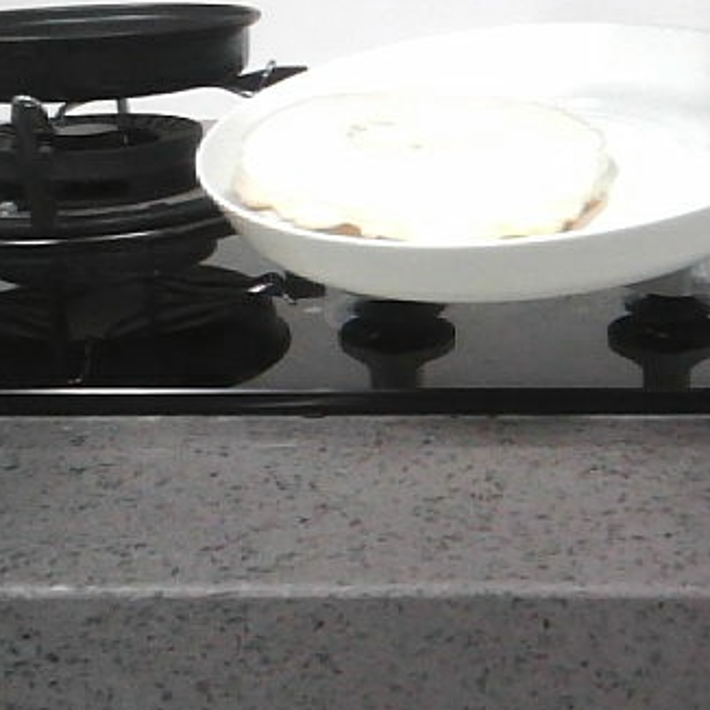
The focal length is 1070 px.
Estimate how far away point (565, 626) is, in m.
0.23
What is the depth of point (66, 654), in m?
0.24
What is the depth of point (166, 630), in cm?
23.7
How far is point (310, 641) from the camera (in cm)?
23.7
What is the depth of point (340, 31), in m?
0.77
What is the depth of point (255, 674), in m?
0.24
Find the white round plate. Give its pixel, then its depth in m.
(497, 160), 0.561 m
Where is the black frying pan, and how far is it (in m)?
(64, 51), 0.435 m
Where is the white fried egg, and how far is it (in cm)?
(393, 166), 53.5 cm
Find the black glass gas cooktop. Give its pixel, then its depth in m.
(81, 253), 0.450 m
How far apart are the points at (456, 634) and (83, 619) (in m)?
0.08
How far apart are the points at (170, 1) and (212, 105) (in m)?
0.07
